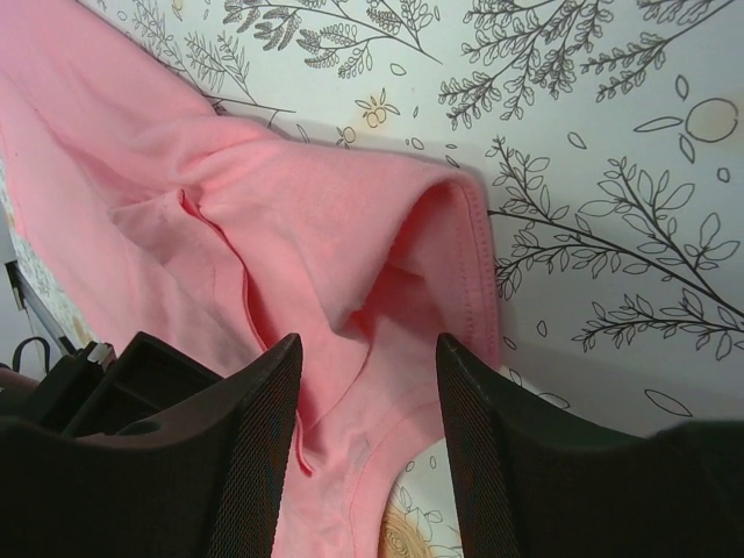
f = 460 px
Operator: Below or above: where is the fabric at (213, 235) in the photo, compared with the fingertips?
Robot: above
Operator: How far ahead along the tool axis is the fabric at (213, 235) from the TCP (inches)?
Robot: 3.3
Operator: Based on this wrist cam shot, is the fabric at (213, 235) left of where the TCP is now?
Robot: yes
